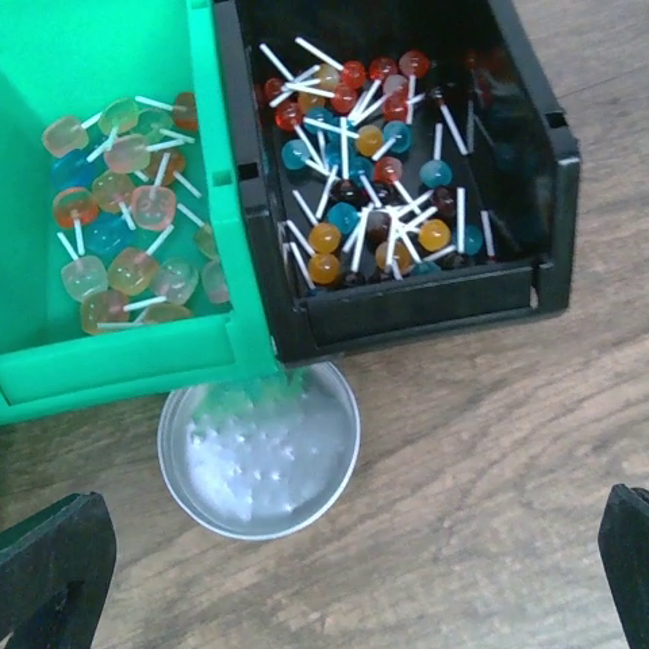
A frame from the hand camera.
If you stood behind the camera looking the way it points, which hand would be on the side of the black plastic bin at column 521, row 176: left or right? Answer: Right.
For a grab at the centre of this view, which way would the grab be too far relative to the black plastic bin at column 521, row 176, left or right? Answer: Left.
